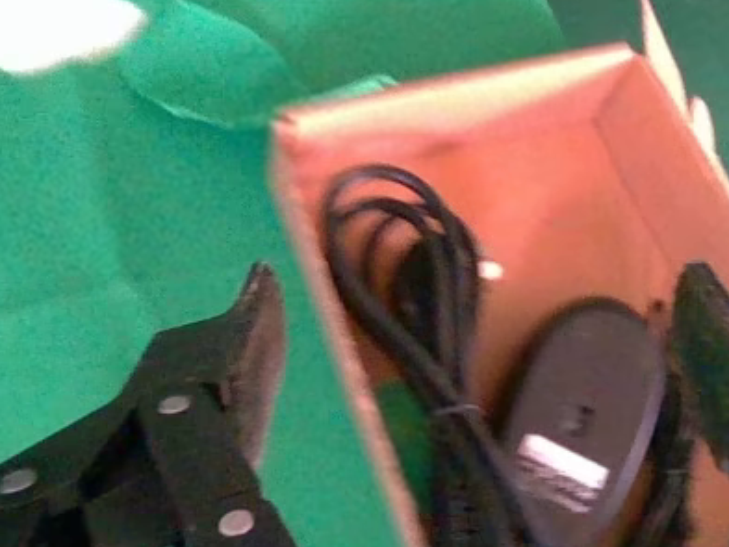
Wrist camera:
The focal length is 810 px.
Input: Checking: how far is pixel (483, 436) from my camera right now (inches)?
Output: 12.4 inches, roughly.
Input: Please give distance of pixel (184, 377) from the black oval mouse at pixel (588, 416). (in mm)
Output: 265 millimeters
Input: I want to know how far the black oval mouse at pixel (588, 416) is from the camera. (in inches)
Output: Close to 13.6 inches.
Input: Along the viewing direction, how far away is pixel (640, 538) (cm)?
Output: Around 33.6 centimeters.
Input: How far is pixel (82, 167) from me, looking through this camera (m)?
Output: Depth: 0.359 meters.
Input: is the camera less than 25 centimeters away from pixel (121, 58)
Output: No
